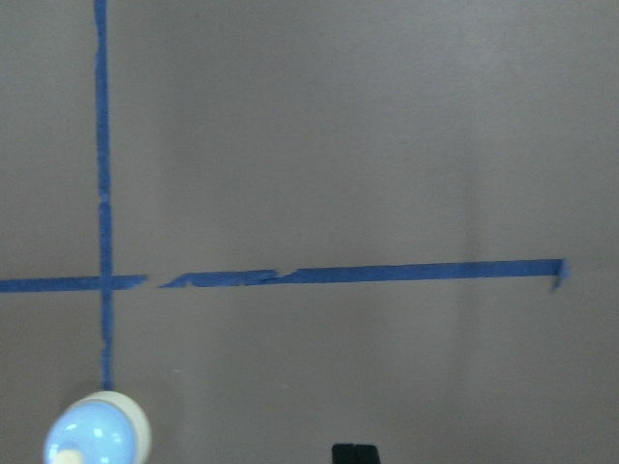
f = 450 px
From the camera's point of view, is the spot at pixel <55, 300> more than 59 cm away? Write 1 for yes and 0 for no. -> 0
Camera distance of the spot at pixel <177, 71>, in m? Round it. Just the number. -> 0.32
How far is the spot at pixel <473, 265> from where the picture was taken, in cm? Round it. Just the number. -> 29
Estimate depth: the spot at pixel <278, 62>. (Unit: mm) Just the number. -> 306
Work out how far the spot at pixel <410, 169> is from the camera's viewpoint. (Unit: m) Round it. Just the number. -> 0.29
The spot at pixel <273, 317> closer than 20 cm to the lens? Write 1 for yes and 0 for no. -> 0
